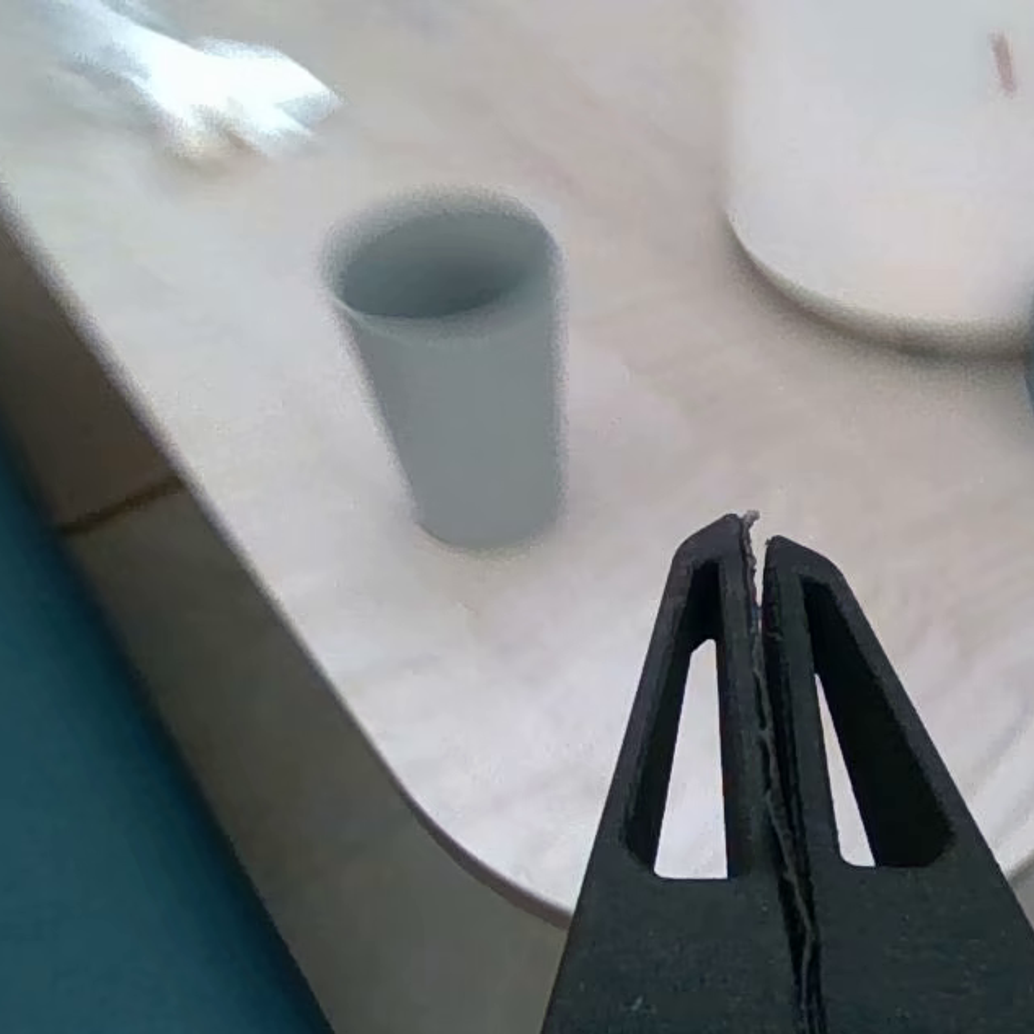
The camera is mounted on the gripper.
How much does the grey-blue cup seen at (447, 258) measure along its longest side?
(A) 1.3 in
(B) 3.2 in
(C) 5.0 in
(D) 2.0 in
C
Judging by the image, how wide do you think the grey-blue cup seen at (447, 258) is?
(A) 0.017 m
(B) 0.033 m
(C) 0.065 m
C
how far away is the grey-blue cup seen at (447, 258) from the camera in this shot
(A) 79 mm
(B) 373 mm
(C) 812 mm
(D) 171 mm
B
